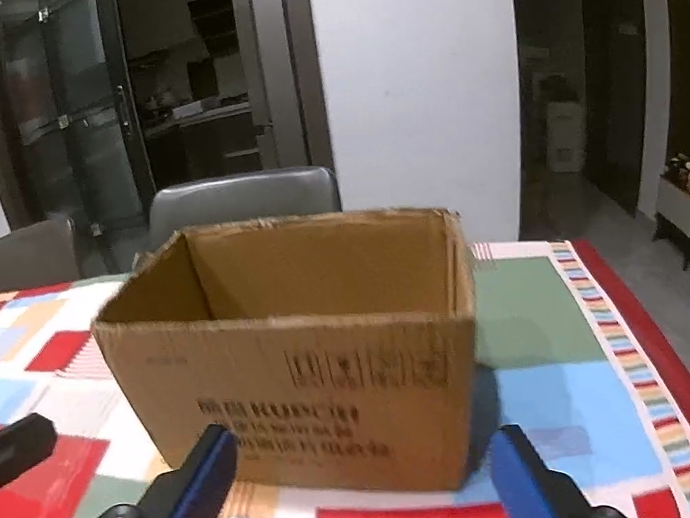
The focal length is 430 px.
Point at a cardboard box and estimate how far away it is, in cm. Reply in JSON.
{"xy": [323, 337], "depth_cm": 20.5}
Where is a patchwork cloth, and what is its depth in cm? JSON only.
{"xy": [562, 368], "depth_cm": 36.1}
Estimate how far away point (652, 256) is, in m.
1.885
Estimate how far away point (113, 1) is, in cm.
102.8
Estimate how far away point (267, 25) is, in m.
1.180
